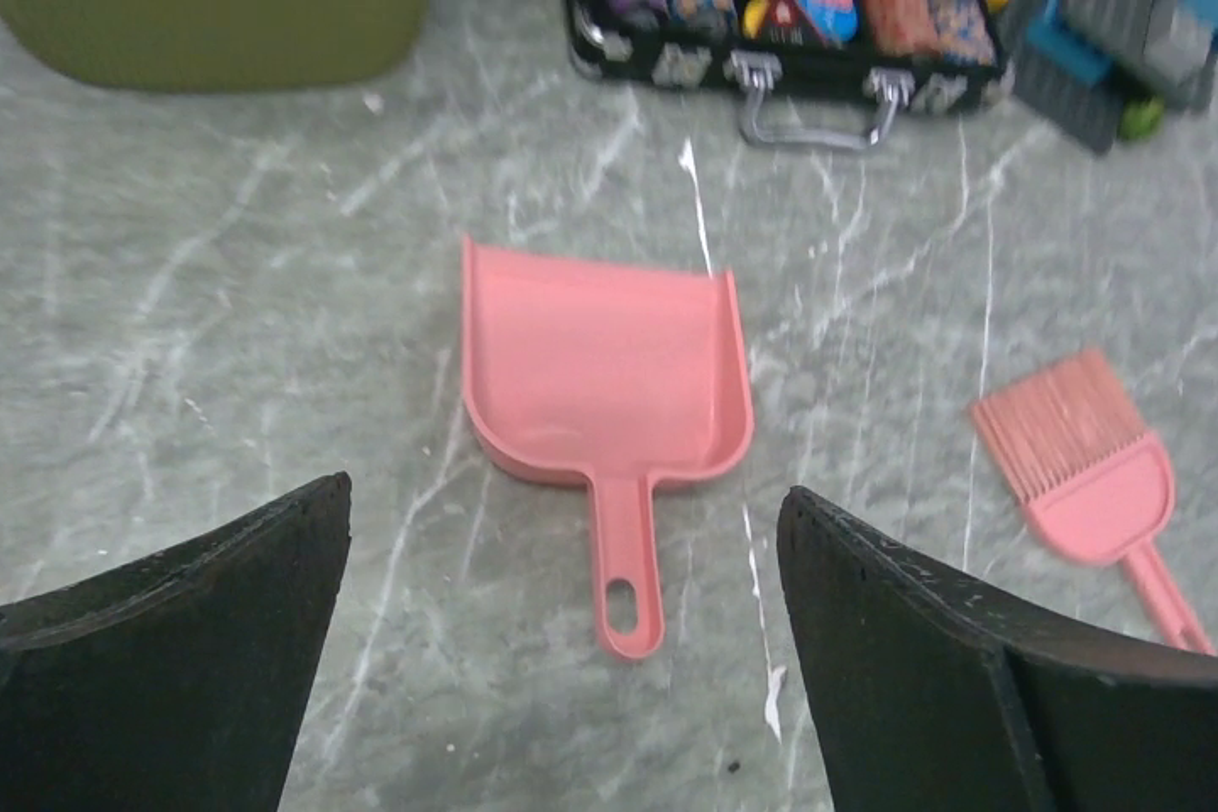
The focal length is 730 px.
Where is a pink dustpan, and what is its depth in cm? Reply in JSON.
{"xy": [603, 345], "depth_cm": 37.3}
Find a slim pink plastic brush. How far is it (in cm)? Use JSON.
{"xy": [1076, 449], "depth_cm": 43.9}
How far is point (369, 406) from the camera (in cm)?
33.2
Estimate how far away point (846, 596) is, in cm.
10.7
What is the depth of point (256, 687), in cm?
10.9
